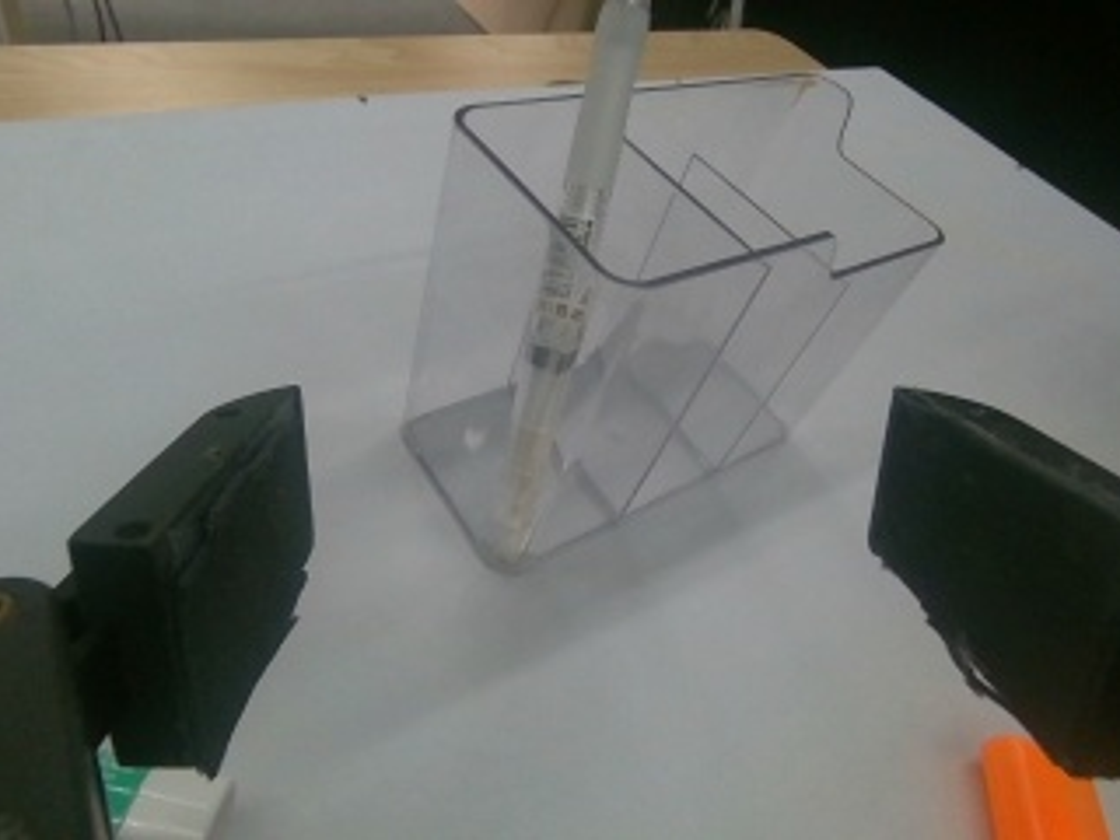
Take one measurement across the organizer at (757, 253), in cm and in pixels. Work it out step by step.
True size ≈ 14.2 cm
Opposite edges: (413, 379), (848, 161)
Size in pixels = √((848 − 413)² + (379 − 161)²) = 487 px
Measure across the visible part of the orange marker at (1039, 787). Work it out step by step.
True size ≈ 2.5 cm
Opposite edges: (988, 787), (1093, 787)
Size in pixels = 1093 − 988 = 105 px
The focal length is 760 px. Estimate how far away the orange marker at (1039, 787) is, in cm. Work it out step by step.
Depth = focal length × true size ÷ size in pixels = 760 × 2.5 ÷ 105 = 18.1 cm
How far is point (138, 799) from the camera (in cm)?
13.1
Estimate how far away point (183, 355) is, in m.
0.23
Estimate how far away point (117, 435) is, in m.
0.21
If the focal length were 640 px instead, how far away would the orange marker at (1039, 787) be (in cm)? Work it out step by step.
Depth = focal length × true size ÷ size in pixels = 640 × 2.5 ÷ 105 = 15.2 cm
